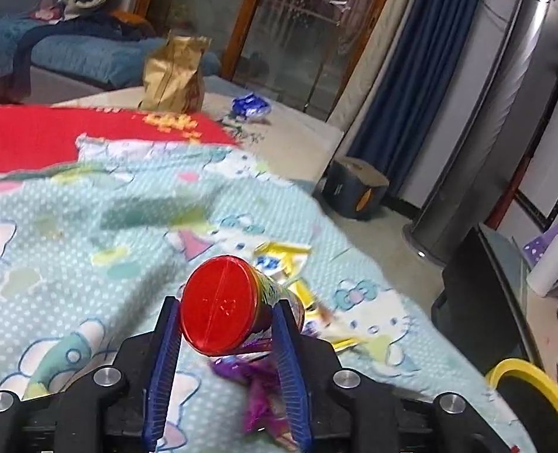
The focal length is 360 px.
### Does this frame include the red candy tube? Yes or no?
yes

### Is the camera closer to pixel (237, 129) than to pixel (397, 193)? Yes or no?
yes

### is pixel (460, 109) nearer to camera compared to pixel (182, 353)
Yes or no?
no

